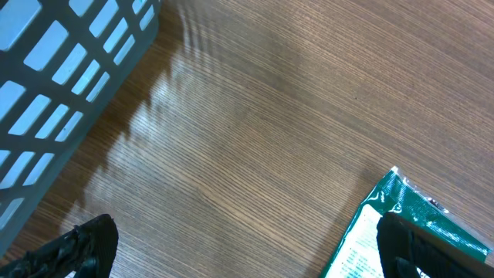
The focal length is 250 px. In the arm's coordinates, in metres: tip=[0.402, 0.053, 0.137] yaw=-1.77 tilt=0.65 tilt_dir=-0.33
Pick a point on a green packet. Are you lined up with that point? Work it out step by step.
Green packet: at (395, 196)
Where the gripper would land if it went straight down: (231, 203)
Offset right in the image ≈ 0.164 m
Offset up in the image ≈ 0.007 m
Image right, in the arm's axes = (cos(yaw), sin(yaw)) = (cos(-1.77), sin(-1.77)) = (-0.198, -0.980)
Image up, in the arm's axes = (-sin(yaw), cos(yaw)) = (0.980, -0.198)
Move = offset right × image right + offset up × image up = 0.164 × (-0.198, -0.980) + 0.007 × (0.980, -0.198) = (-0.026, -0.162) m
Target = tip + move = (0.402, 0.053) + (-0.026, -0.162) = (0.376, -0.109) m
Length of the move = √((-0.026)² + (-0.162)²) = 0.164 m
Lined up (within 0.02 m)? 0.164 ≥ 0.02, so no
